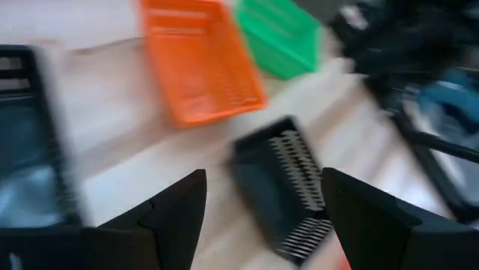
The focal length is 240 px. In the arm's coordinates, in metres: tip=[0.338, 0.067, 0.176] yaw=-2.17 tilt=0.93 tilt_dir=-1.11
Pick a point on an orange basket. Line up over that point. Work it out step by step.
Orange basket: pixel (205, 70)
Spot straight below the gripper: (155, 217)
Offset right in the image ≈ 0.039 m
Offset up in the image ≈ 0.202 m
Image right, in the arm's axes = (cos(yaw), sin(yaw)) = (cos(-2.17), sin(-2.17)) = (-0.564, -0.826)
Image up, in the arm's axes = (-sin(yaw), cos(yaw)) = (0.826, -0.564)
Move = offset right × image right + offset up × image up = 0.039 × (-0.564, -0.826) + 0.202 × (0.826, -0.564) = (0.145, -0.146) m
Goal = tip + move = (0.338, 0.067) + (0.145, -0.146) = (0.483, -0.079) m
Distance to move = √(0.145² + (-0.146)²) = 0.206 m
Lined up before the move (within 0.02 m)? 0.206 ≥ 0.02, so no
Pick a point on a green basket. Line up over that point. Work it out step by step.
Green basket: pixel (280, 27)
Spot straight below the gripper: (155, 217)
Offset right in the image ≈ 0.166 m
Offset up in the image ≈ 0.339 m
Image right, in the arm's axes = (cos(yaw), sin(yaw)) = (cos(-2.17), sin(-2.17)) = (-0.564, -0.826)
Image up, in the arm's axes = (-sin(yaw), cos(yaw)) = (0.826, -0.564)
Move = offset right × image right + offset up × image up = 0.166 × (-0.564, -0.826) + 0.339 × (0.826, -0.564) = (0.186, -0.328) m
Goal = tip + move = (0.338, 0.067) + (0.186, -0.328) = (0.524, -0.261) m
Distance to move = √(0.186² + (-0.328)²) = 0.377 m
Lined up before the move (within 0.02 m)? 0.377 ≥ 0.02, so no
